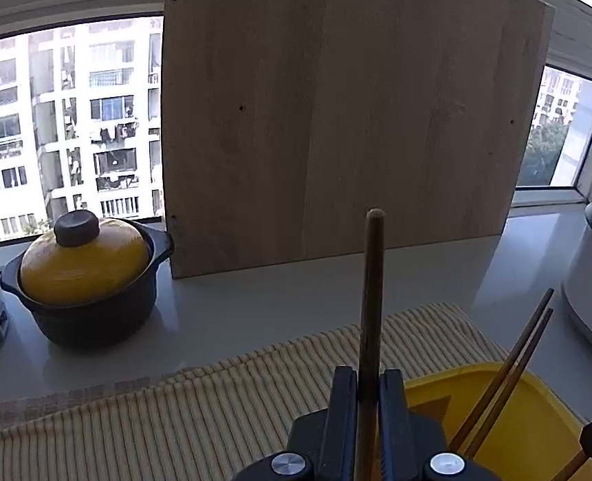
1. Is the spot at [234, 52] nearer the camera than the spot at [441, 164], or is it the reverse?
The spot at [234, 52] sits closer.
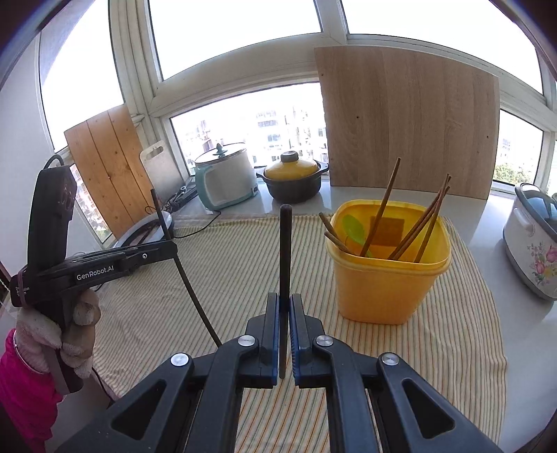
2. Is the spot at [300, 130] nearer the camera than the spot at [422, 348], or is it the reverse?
The spot at [422, 348] sits closer.
